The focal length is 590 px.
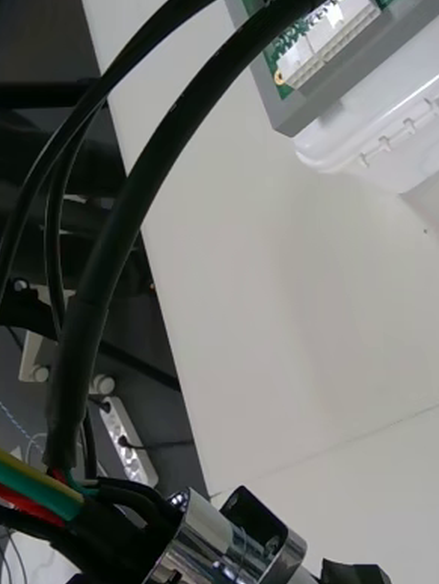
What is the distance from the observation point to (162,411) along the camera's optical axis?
2.068 meters

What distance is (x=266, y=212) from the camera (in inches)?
19.34

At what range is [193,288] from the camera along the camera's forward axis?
0.542 metres

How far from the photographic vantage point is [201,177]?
552mm

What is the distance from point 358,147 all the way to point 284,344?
0.590 feet

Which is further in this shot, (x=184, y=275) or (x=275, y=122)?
(x=184, y=275)

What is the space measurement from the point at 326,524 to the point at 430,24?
0.322 meters

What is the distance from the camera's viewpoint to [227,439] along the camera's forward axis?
0.490 meters

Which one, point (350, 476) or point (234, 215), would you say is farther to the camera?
point (234, 215)

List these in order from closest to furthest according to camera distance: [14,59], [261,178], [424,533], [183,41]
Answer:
[424,533] < [261,178] < [183,41] < [14,59]

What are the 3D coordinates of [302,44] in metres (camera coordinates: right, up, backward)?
(0.039, 0.116, -0.281)

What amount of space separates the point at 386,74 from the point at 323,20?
0.044 meters

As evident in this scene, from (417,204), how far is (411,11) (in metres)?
0.165

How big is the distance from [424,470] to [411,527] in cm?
3.9

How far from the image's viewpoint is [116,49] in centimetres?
67.6

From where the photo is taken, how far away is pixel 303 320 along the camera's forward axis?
0.450m

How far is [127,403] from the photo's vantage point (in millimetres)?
2217

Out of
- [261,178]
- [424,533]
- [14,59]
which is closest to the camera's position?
[424,533]

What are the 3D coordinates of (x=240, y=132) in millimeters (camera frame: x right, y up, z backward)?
(19, 139, -524)

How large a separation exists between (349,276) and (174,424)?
168.5 centimetres

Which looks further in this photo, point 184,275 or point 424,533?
point 184,275

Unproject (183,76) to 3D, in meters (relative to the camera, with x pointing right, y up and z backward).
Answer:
(-0.035, 0.209, -0.584)

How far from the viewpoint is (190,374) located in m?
0.532
